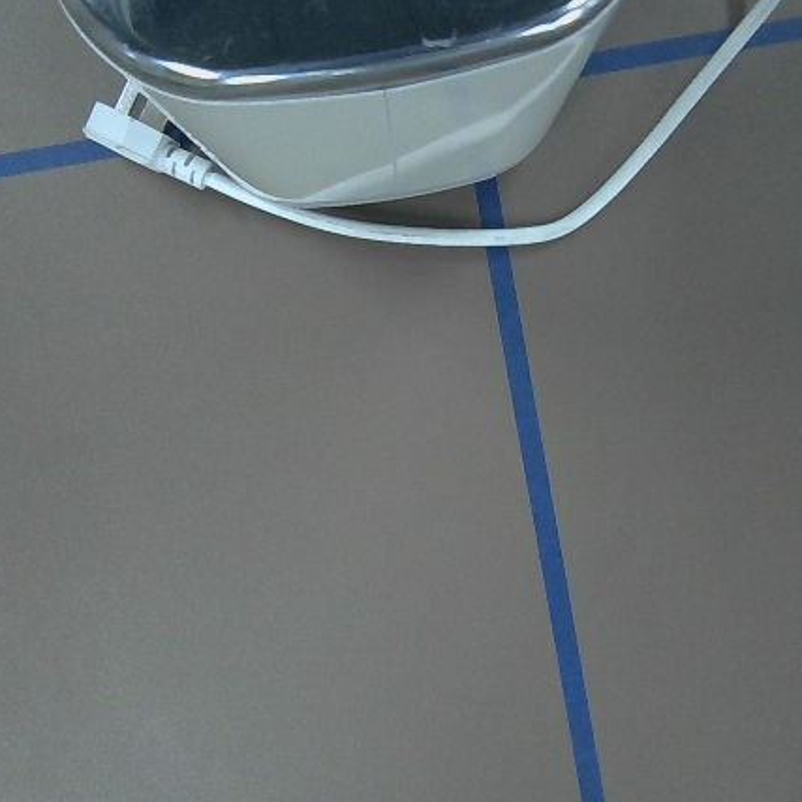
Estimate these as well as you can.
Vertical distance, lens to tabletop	38.8 cm
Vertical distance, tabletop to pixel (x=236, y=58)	18.2 cm
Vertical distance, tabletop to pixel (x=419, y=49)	18.2 cm
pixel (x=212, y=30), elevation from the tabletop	18.3 cm
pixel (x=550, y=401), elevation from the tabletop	0.0 cm
